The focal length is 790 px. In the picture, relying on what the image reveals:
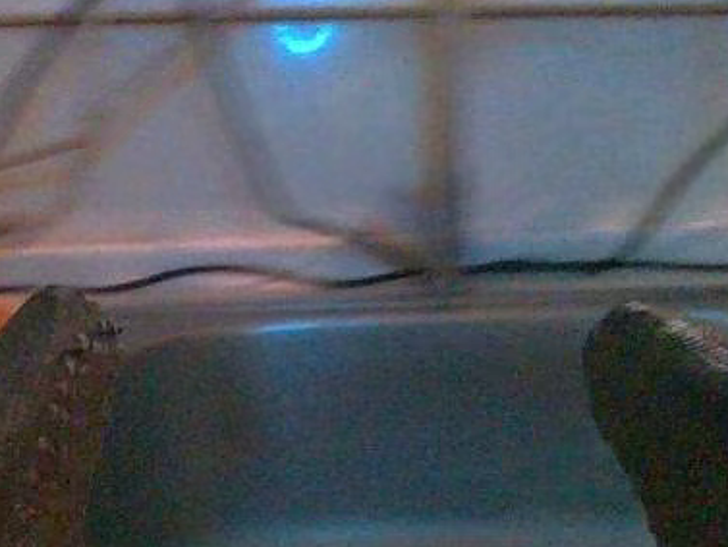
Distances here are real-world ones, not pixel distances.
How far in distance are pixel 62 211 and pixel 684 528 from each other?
1.682ft

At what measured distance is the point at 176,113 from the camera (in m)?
0.523

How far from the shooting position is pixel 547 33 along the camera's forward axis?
0.554 metres

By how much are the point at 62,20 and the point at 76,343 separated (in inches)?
18.62

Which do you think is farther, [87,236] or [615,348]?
[87,236]

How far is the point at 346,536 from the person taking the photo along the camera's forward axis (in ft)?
1.649

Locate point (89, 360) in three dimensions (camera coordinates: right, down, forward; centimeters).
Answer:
(-3.2, 1.0, 8.8)

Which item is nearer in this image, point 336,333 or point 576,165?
point 336,333

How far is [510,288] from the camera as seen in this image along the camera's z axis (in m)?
0.548

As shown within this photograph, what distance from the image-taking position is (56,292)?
91 mm

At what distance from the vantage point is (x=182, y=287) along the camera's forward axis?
551mm

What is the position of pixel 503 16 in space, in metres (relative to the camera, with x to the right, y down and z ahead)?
(0.093, -0.173, 0.542)

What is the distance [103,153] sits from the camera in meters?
0.522

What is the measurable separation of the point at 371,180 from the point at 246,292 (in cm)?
11.8

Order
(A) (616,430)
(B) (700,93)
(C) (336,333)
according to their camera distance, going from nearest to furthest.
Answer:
1. (A) (616,430)
2. (C) (336,333)
3. (B) (700,93)

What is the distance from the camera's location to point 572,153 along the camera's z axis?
0.582m

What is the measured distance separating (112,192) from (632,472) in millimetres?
492

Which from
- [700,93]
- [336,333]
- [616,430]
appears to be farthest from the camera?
[700,93]

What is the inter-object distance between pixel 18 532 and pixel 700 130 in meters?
0.603

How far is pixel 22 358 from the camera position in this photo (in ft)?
0.254

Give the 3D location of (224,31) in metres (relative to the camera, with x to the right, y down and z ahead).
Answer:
(-0.093, -0.160, 0.515)

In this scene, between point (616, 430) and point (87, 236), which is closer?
point (616, 430)

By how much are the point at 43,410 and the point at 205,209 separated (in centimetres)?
48.4
